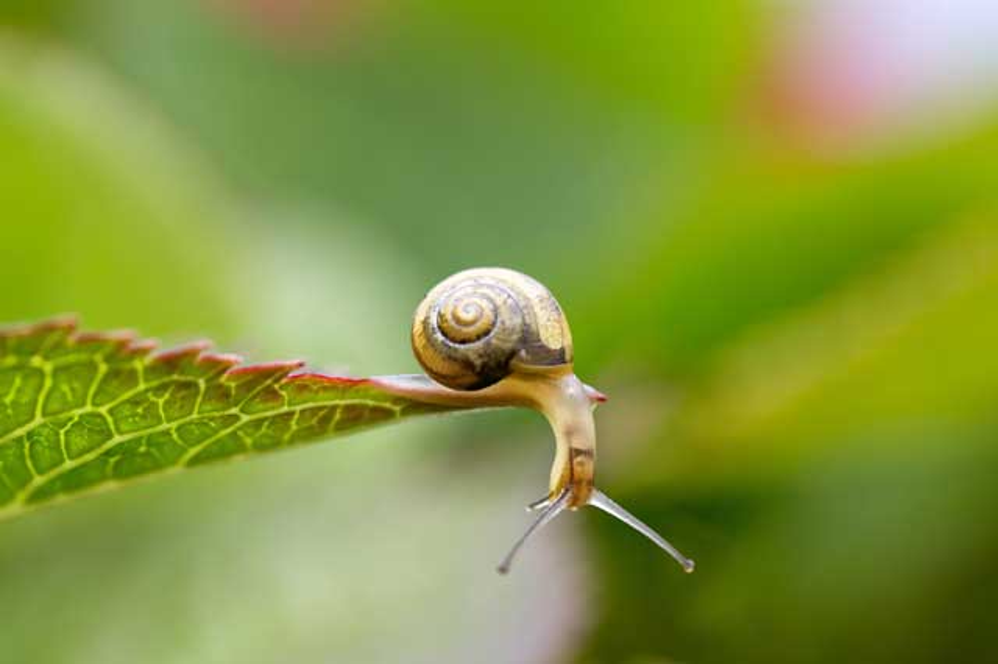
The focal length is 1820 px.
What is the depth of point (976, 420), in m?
0.149
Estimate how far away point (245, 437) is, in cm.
10.8
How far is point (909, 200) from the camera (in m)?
0.164
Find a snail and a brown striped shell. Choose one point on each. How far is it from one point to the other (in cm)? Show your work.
Snail: pixel (513, 371), depth ~ 12.9 cm
Brown striped shell: pixel (488, 328), depth ~ 12.7 cm
Gap across the image ~ 0.4 cm
Depth gap = 12.9 - 12.7 = 0.2 cm
Total distance = sqrt(gap across the image**2 + depth gap**2) = sqrt(0.4**2 + 0.2**2) = 0.4 cm
